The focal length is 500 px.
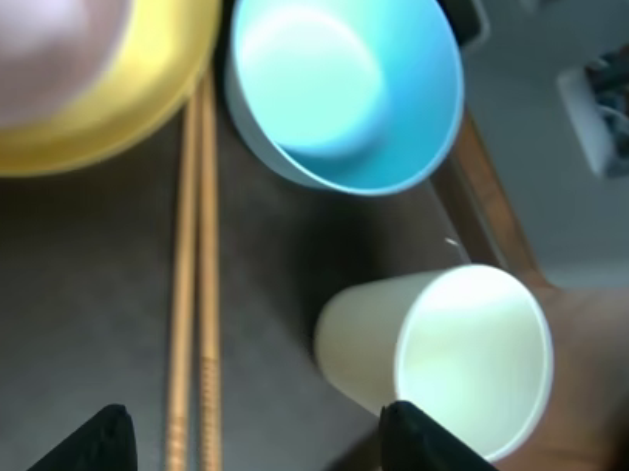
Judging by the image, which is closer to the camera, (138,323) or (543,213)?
(138,323)

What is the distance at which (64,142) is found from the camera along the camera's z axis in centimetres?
20.2

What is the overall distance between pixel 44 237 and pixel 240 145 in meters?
0.102

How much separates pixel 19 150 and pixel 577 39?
0.265 m

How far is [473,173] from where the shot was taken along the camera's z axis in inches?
12.80

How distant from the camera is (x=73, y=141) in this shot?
8.03 inches

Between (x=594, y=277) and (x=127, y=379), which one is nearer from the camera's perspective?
(x=127, y=379)

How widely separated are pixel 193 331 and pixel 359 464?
116mm

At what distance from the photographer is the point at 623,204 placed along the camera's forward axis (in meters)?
0.287

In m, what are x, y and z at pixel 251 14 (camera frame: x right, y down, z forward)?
(-0.030, -0.102, 0.232)

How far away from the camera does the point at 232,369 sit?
238 millimetres

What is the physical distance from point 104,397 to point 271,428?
3.26 inches

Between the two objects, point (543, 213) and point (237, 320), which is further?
point (543, 213)

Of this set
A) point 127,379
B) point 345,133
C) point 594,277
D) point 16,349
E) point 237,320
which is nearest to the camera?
point 16,349

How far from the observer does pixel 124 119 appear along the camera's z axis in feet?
0.706

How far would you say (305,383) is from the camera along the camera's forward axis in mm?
256

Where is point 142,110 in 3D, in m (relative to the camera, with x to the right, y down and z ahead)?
(-0.077, -0.056, 0.217)

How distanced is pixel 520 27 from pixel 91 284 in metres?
0.254

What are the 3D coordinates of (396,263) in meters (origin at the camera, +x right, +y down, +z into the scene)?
(0.045, 0.016, 0.290)

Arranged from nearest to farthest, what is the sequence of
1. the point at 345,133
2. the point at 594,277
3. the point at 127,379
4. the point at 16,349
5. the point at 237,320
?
the point at 16,349 → the point at 127,379 → the point at 237,320 → the point at 345,133 → the point at 594,277

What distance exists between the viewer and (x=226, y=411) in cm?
23.4

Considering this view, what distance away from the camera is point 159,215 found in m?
0.228

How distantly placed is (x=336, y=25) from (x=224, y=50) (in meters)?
0.062
